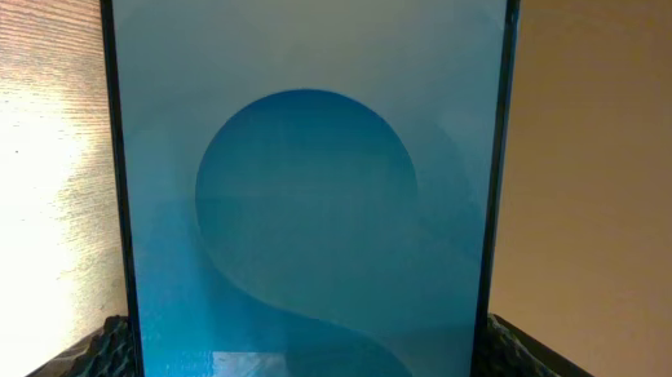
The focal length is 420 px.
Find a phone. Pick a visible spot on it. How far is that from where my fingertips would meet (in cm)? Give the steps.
Where the fingertips would meet: at (305, 338), depth ≈ 9.5 cm
Phone: at (310, 71), depth ≈ 7.8 cm
Forward = object depth − fingertip depth = 7.8 − 9.5 = -1.7 cm
Right of the fingertips ≈ 0.1 cm
Down from the fingertips ≈ -5.6 cm
Distance = √(forward² + right² + down²) = √((-1.7)² + 0.1² + (-5.6)²) = 5.9 cm
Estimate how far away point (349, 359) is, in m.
0.089
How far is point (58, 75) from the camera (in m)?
0.197
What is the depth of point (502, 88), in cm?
7.9
